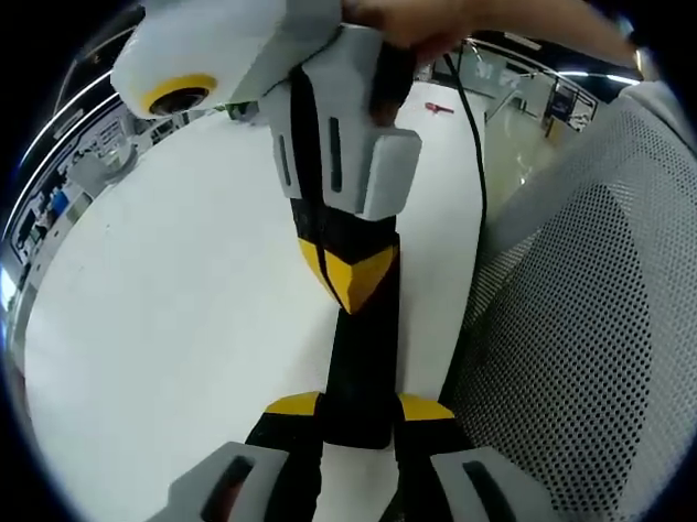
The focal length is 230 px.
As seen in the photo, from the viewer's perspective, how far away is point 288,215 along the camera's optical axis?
8.68 inches

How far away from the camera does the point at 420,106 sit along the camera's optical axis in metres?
0.525

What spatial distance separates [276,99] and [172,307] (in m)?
0.182

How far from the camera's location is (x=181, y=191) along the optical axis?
28.7 cm

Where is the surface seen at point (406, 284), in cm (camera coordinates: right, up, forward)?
(4.2, -1.7, 16.5)

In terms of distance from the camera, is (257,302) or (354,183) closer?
(354,183)

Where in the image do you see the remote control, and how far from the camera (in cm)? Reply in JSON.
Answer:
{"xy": [363, 369], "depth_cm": 11.9}

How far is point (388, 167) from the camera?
65mm

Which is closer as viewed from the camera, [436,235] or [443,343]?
[443,343]

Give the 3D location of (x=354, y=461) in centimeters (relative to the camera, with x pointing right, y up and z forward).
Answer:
(0.2, -10.9, 9.2)

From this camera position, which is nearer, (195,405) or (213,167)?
(195,405)

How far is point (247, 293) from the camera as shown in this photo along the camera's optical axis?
0.545 ft

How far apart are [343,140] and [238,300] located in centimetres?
14.4

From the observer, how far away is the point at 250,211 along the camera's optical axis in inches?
9.04

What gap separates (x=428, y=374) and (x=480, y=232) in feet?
0.486

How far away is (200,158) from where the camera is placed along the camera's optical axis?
36.7 centimetres

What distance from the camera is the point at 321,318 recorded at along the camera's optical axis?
0.151m

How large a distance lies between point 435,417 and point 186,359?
0.167 meters
